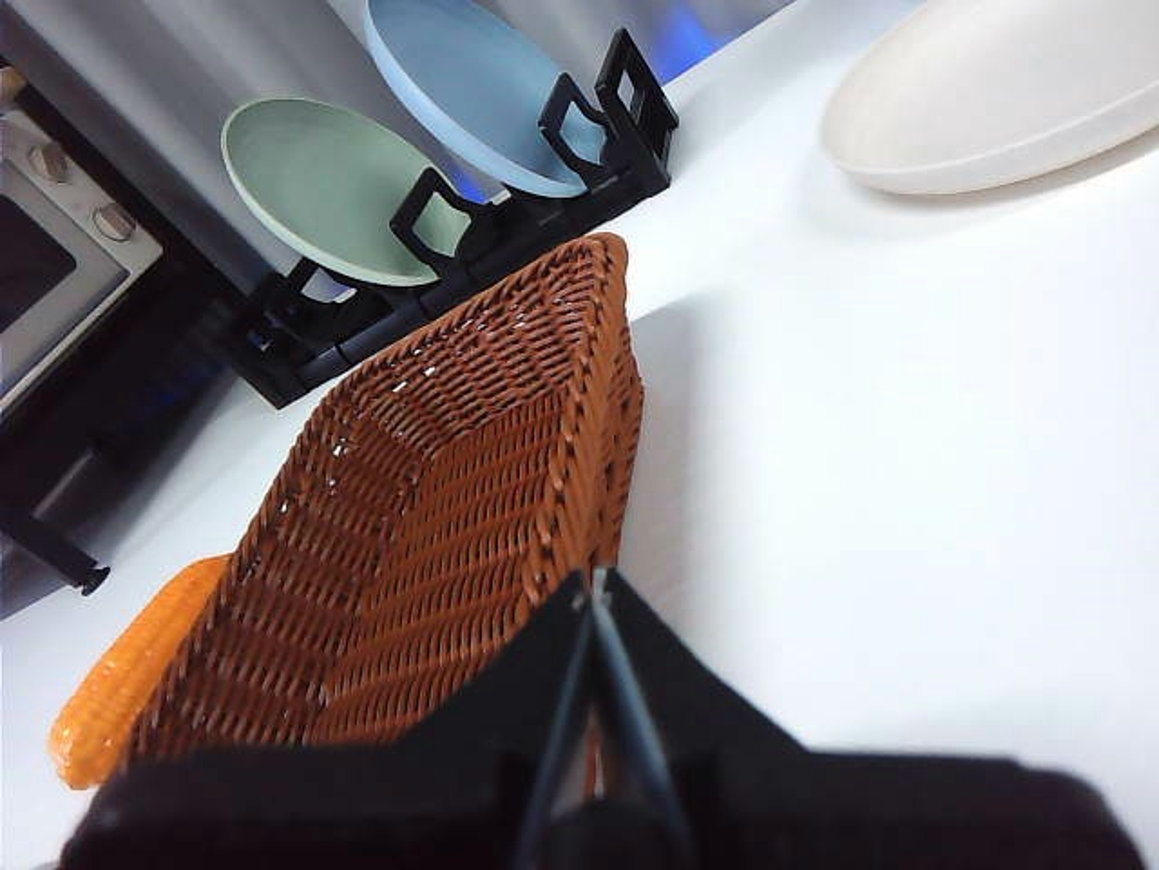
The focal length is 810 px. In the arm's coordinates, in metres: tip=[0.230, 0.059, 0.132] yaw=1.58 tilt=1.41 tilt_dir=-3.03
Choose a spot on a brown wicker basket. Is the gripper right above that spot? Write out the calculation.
Brown wicker basket: pixel (444, 528)
Going straight down, the gripper lands: below the picture
Error right in the picture ~ -0.137 m
Error up in the picture ~ 0.204 m
Picture right, in the arm's axes = (cos(yaw), sin(yaw)) = (cos(1.58), sin(1.58)) = (-0.009, 1.000)
Picture up, in the arm's axes = (-sin(yaw), cos(yaw)) = (-1.000, -0.009)
Move = error right * picture right + error up * picture up = -0.137 * (-0.009, 1.000) + 0.204 * (-1.000, -0.009) = (-0.203, -0.139) m
New position = tip + move = (0.230, 0.059) + (-0.203, -0.139) = (0.027, -0.080) m
Length of the move = sqrt((-0.203)**2 + (-0.139)**2) = 0.246 m
Lined up (within 0.02 m)? 0.246 >= 0.02, so no
